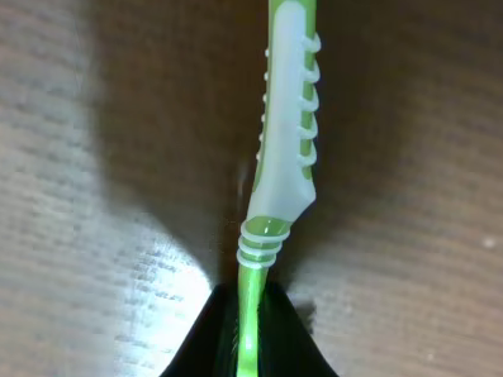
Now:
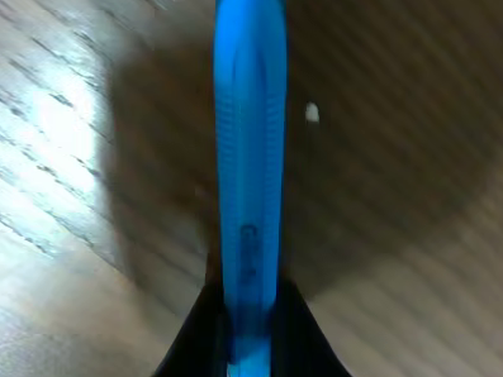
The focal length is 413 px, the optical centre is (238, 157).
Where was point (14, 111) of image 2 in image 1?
out of view
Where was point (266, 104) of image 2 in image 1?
moved
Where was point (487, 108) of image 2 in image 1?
out of view
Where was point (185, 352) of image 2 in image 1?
on the gripper
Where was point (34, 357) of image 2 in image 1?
out of view
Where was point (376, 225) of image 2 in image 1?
out of view
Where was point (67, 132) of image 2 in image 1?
out of view
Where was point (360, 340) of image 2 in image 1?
out of view
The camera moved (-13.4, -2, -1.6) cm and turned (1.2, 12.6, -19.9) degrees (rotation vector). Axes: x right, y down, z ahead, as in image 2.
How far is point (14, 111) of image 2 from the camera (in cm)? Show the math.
Same point in image 1: out of view, so can't triangulate
Estimated depth ≈ 7.5 cm
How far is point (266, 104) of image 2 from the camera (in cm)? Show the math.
Same point in image 1: it moved, so can't triangulate
Estimated depth ≈ 6.5 cm
